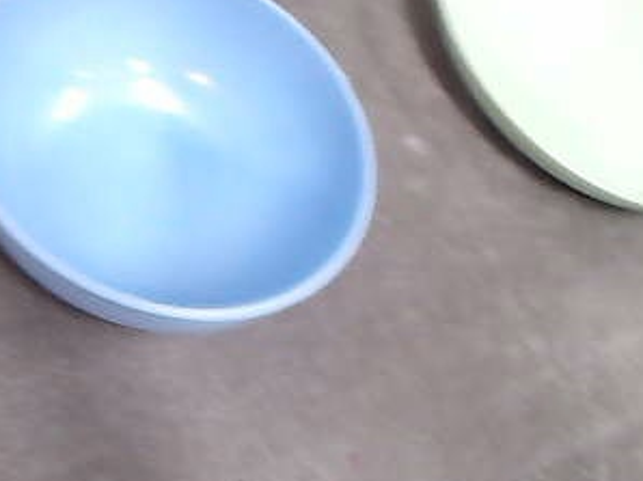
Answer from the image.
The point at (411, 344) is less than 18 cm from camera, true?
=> no
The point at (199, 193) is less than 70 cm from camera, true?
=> yes
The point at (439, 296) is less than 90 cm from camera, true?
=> yes
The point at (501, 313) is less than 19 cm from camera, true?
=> no
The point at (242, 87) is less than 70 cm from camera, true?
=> yes
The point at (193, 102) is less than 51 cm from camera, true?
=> yes
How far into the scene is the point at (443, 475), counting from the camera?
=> 36.0 cm
